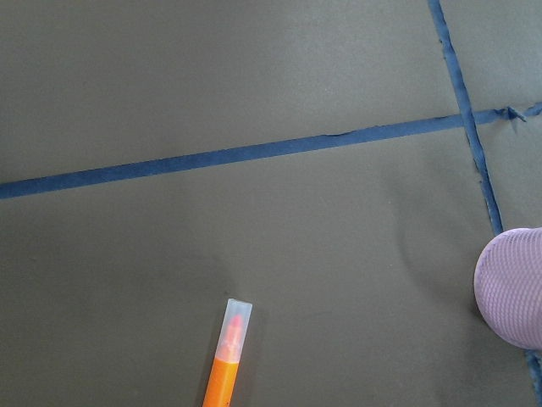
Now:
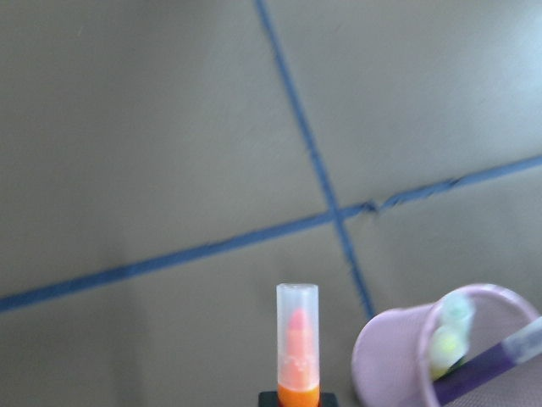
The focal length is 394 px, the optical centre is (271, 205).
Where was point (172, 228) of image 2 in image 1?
[291, 116]
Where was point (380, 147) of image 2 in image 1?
[526, 46]
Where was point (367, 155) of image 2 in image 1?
[509, 54]
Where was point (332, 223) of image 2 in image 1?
[464, 127]
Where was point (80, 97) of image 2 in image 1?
out of view
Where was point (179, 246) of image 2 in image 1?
[298, 135]
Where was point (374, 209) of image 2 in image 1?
[513, 117]
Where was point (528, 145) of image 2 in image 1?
out of view
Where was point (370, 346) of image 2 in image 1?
[502, 258]
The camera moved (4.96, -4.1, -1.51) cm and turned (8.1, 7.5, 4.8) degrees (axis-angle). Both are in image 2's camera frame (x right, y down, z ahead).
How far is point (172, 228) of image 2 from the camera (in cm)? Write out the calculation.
Match in image 1: (291, 116)
Lens distortion: small
With the camera's turn undone = (291, 116) rotated by (-8.1, -7.5, -4.8) degrees = (234, 174)
Shift in x = 234 - 172 = 62 px
Pixels from centre = 234 - 271 = -37 px
Depth = (focal length × move right - pixels from centre × move ahead) / shift = (394 × 4.96 - (-37) × (-1.51)) / 62 = (1954.24 - 55.87) / 62 = 1898.37 / 62 = 30.6 cm
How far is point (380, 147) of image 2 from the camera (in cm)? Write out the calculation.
Match in image 1: (526, 46)
Lens distortion: small
With the camera's turn undone = (526, 46) rotated by (-8.1, -7.5, -4.8) degrees = (439, 100)
Shift in x = 439 - 380 = 59 px
Pixels from centre = 439 - 271 = 168 px
Depth = (focal length × move right - pixels from centre × move ahead) / shift = (394 × 4.96 - 168 × (-1.51)) / 59 = (1954.24 - (-253.68)) / 59 = 2207.92 / 59 = 37.4 cm
